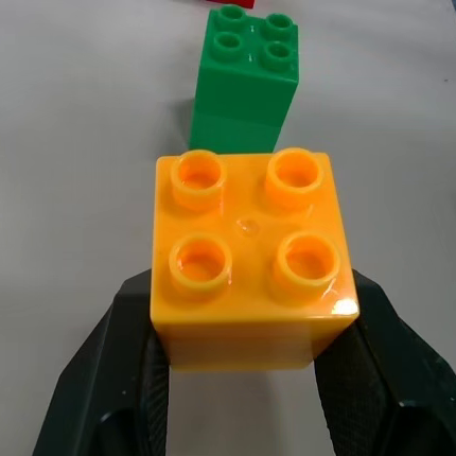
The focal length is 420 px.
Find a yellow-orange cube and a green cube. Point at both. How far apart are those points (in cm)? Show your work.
Yellow-orange cube: at (253, 291), depth ≈ 7.0 cm
Green cube: at (248, 73), depth ≈ 13.3 cm
Difference in the image plane ≈ 6.5 cm
Depth difference = 13.3 − 7.0 = 6.3 cm
Distance = √(difference in the image plane² + depth difference²) = √(6.5² + 6.3²) = 9.1 cm
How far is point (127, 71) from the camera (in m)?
0.19
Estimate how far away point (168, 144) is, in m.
0.17
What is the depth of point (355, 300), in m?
0.07
